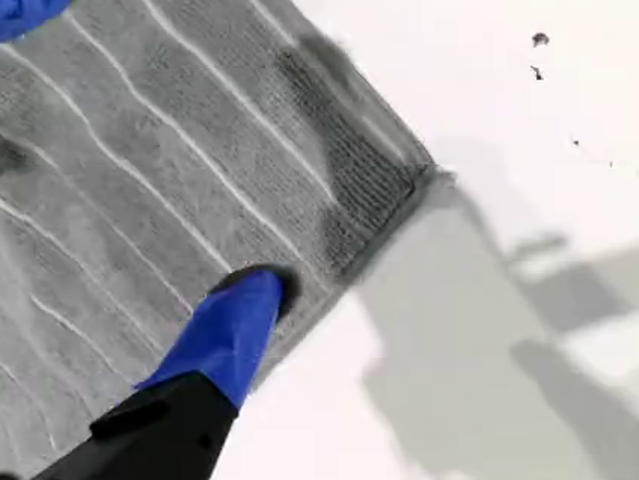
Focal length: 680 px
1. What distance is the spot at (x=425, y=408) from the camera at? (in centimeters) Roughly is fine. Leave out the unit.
22
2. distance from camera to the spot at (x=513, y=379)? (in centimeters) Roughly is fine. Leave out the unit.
20
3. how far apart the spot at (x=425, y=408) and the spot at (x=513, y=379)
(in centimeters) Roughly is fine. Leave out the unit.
3
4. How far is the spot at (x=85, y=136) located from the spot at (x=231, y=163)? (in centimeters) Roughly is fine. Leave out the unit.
5
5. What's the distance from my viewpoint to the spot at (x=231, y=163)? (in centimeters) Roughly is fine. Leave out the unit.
21
